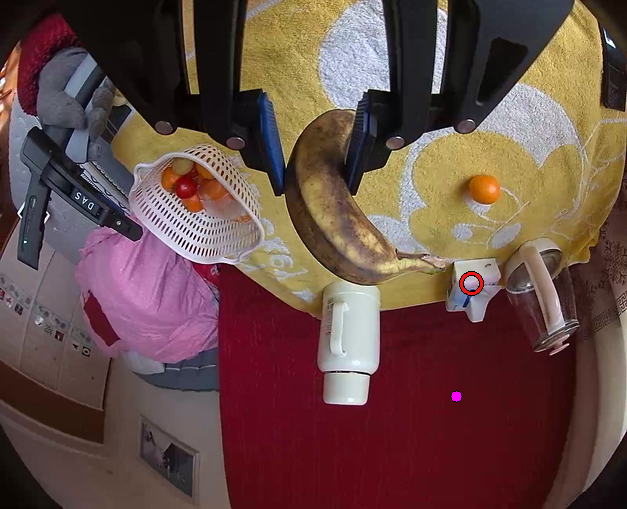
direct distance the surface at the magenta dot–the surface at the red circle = 63.8 cm
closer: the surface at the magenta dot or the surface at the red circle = the surface at the red circle
